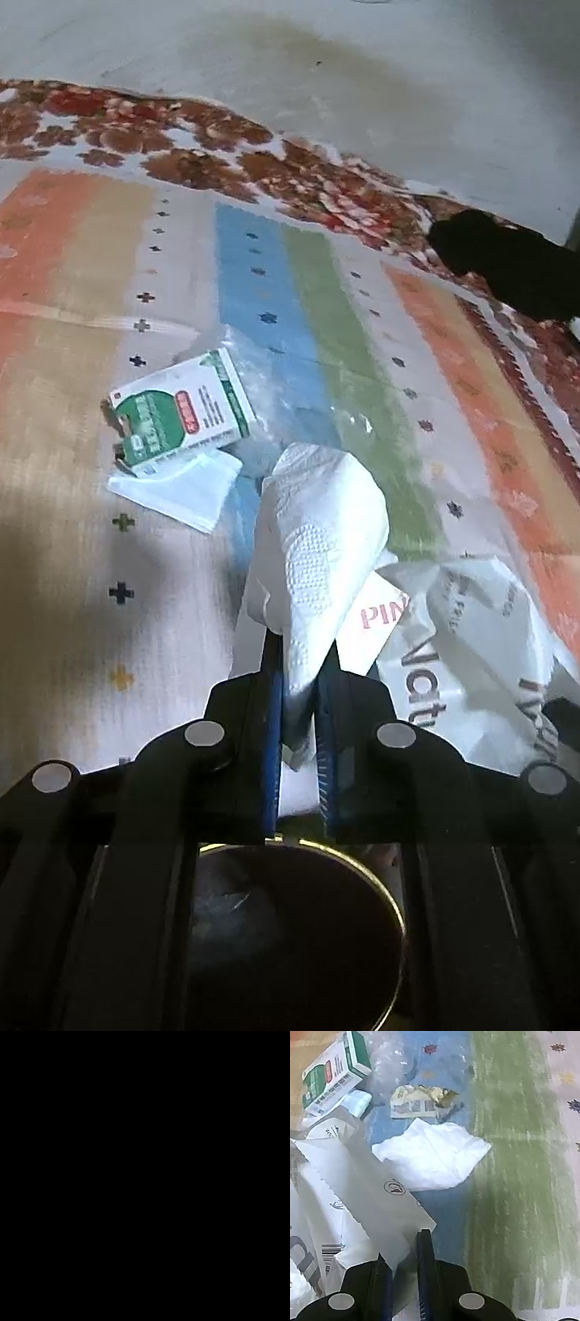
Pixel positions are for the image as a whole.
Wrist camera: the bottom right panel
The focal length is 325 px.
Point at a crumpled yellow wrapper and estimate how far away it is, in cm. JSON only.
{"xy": [420, 1098], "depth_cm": 35.6}
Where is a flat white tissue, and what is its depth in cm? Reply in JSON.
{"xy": [433, 1158], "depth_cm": 32.2}
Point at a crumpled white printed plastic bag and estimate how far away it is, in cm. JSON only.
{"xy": [301, 1208], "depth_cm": 11.2}
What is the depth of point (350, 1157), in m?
0.123
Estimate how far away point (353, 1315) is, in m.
0.073
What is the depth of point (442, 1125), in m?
0.340
